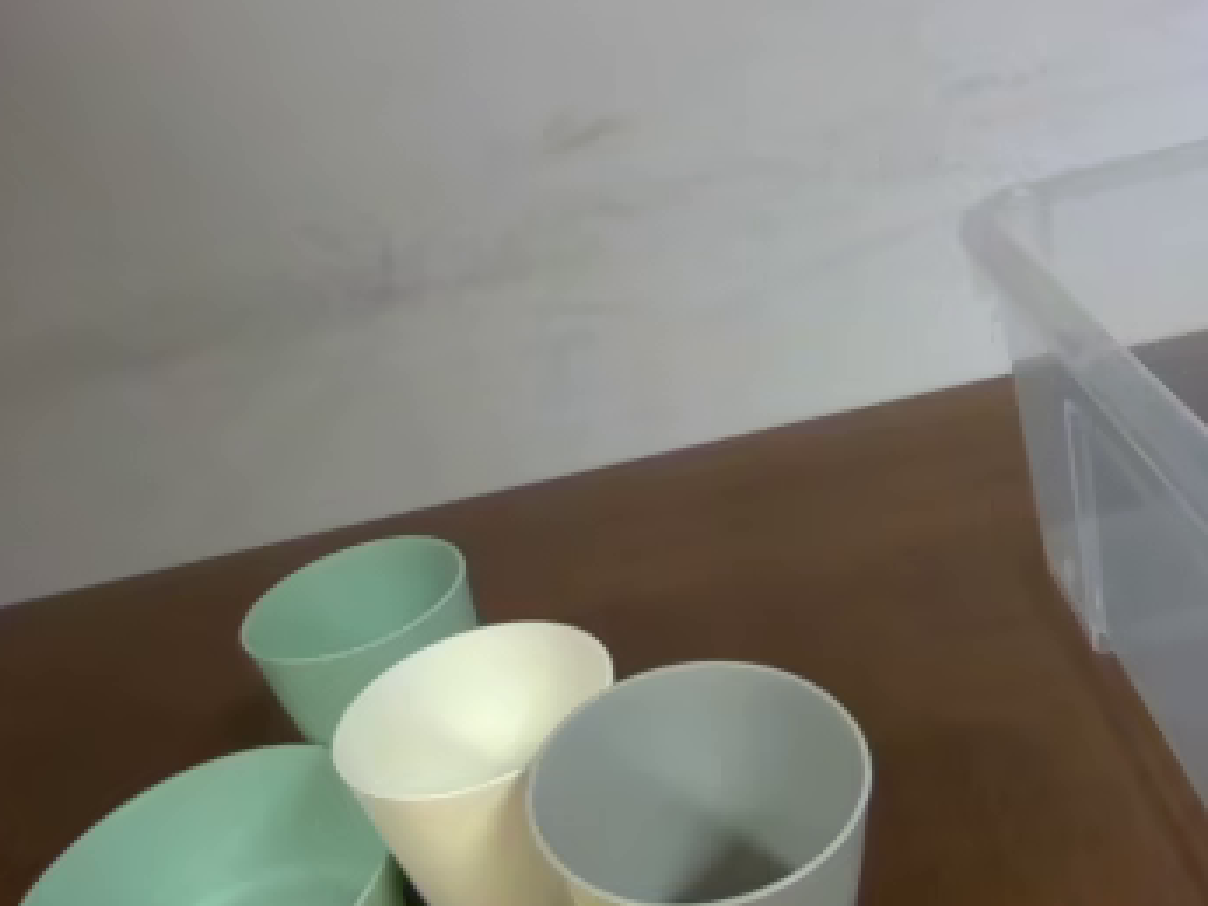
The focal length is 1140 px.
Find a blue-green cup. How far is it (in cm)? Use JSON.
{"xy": [369, 603], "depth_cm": 41.0}
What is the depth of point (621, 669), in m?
0.453
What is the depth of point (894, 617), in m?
0.433
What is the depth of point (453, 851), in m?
0.280
